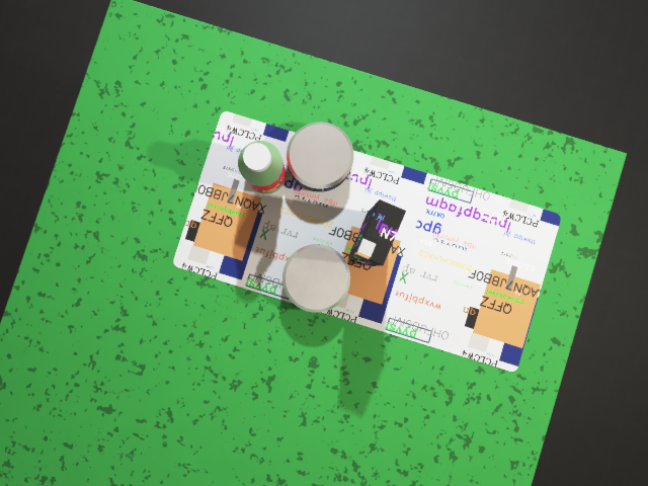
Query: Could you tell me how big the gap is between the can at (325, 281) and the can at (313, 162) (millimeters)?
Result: 69 mm
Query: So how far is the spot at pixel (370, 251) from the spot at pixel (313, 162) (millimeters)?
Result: 159 mm
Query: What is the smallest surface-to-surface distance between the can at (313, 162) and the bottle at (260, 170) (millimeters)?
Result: 4 mm
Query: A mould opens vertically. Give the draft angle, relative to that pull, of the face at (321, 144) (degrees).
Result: 90°
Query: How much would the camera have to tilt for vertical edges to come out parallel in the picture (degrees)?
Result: 87°
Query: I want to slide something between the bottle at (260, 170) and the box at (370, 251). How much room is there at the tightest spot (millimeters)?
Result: 115 mm
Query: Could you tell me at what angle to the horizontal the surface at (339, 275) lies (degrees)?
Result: 0°
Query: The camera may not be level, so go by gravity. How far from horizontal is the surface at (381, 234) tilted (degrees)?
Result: 0°
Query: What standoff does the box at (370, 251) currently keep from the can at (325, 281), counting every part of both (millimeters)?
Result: 7 mm
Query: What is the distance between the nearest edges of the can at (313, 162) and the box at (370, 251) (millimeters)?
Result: 50 mm
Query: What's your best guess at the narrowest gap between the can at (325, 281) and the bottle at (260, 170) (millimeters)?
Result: 82 mm
